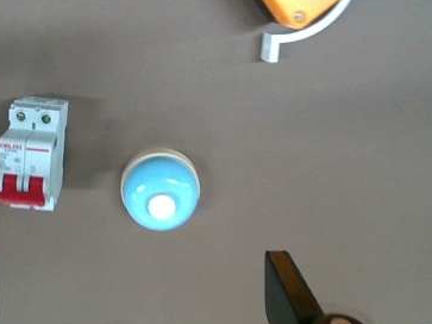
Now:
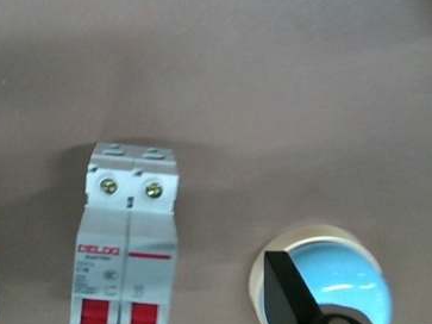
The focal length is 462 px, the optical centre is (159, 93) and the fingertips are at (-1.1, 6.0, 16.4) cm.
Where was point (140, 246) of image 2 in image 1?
[33, 144]
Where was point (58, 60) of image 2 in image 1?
out of view
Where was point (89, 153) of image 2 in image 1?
[14, 100]
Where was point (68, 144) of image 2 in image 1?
[6, 97]
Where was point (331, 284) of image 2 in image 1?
[163, 180]
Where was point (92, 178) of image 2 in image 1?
[12, 112]
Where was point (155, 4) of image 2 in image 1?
[56, 13]
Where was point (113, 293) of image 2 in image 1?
[19, 170]
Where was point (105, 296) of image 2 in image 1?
[15, 171]
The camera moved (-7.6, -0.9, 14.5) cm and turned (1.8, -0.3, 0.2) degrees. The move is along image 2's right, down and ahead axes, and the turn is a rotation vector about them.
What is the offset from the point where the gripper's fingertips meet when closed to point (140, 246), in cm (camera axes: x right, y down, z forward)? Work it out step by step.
Same point in image 1: (33, 144)
Lens distortion: small
With the camera's turn undone = (33, 144) rotated by (-1.8, 0.3, -0.2) degrees = (35, 159)
Shift in x = 35 - 140 = -105 px
Pixels from centre = 35 - 159 = -124 px
Depth = (focal length × move right - pixels from centre × move ahead) / shift = (462 × (-7.6) - (-124) × 14.5) / (-105) = (-3511.2 - (-1798)) / (-105) = -1713.2 / (-105) = 16.3 cm
Right of the camera = (x - centre x) × depth / focal length = (140 - 159) × 16.3 / 462 = -0.7 cm
Down from the camera = (y - centre y) × depth / focal length = (246 - 93) × 16.3 / 462 = 5.4 cm
Offset = (right, down, depth) - fingertips = (-0.7, 5.4, 16.3) - (-1.1, 6.0, 16.4) = (0.4, -0.6, -0.1) cm
If I closed now, would that point be between the fingertips? yes
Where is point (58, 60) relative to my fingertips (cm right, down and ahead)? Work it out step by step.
Same point in image 1: out of view, so can't triangulate
Depth by eye ≈ 21.3 cm
Right of the camera = (x - centre x) × depth / focal length = (58 - 159) × 21.3 / 462 = -4.7 cm
Down from the camera = (y - centre y) × depth / focal length = (60 - 93) × 21.3 / 462 = -1.5 cm
Offset = (right, down, depth) - fingertips = (-4.7, -1.5, 21.3) - (-1.1, 6.0, 16.4) = (-3.6, -7.5, 4.9) cm
If I closed now, would that point be between the fingertips? no
